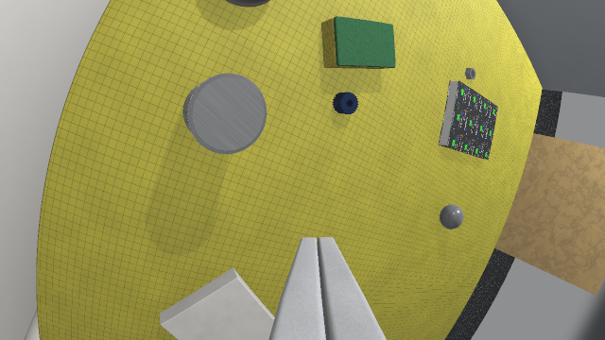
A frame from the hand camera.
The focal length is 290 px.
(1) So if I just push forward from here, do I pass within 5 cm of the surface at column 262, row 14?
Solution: no
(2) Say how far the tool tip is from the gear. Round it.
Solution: About 30 cm from the gear.
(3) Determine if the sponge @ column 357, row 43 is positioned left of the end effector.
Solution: no
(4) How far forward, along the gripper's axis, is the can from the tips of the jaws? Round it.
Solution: 14 cm in the pointing direction.
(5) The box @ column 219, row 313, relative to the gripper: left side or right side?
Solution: From what I can see, left.
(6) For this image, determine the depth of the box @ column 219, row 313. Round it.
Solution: It's roughly 38 cm from the lens.
